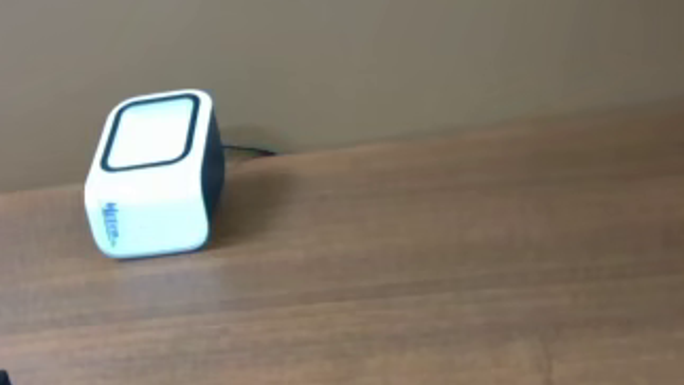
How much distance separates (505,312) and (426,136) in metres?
0.268

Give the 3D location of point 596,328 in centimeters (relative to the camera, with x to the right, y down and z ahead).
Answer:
(13.8, 7.4, 37.3)

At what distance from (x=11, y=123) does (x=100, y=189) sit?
0.662 feet

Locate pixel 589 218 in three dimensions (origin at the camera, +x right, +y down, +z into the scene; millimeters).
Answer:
(169, 18, 468)

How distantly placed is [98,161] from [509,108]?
355mm

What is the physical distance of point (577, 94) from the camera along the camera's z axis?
61.1 cm

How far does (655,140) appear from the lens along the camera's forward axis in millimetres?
550

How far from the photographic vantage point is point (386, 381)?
36.4 cm

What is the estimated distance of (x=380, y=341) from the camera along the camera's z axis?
0.394m

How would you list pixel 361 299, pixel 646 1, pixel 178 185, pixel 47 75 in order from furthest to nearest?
pixel 47 75, pixel 646 1, pixel 178 185, pixel 361 299

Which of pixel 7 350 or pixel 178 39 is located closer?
pixel 7 350

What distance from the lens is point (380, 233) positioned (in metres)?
0.496

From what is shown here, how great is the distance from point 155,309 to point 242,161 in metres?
0.217

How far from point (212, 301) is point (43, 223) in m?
0.234

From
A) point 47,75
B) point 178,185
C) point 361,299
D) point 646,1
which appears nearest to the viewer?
point 361,299

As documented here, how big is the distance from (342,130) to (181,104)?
155 millimetres

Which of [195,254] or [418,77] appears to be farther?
[418,77]

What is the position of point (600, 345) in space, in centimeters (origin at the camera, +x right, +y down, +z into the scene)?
(13.5, 8.0, 36.1)

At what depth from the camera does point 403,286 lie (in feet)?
1.427

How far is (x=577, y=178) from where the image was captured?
0.517 m

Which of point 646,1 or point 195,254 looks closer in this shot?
point 195,254

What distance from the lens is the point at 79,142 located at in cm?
65.2

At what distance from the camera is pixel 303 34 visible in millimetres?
593
